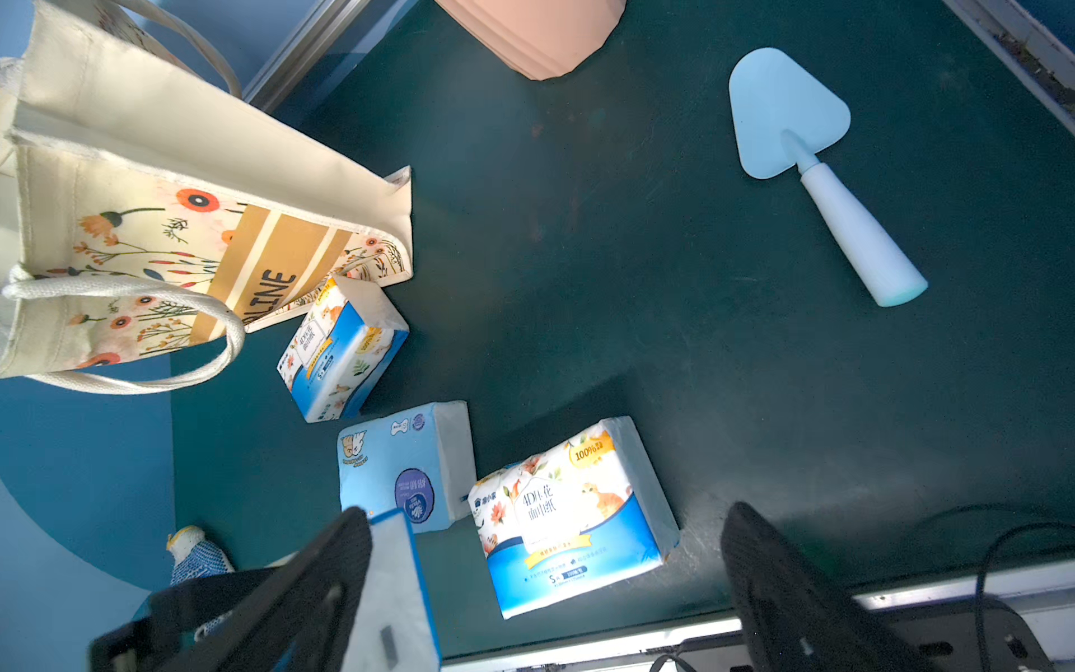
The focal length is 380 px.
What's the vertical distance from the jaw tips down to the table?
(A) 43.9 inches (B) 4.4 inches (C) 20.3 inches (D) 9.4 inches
D
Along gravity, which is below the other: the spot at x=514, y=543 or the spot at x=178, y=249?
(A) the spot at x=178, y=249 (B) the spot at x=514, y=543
B
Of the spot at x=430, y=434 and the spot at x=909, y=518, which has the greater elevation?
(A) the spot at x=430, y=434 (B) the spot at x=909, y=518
A
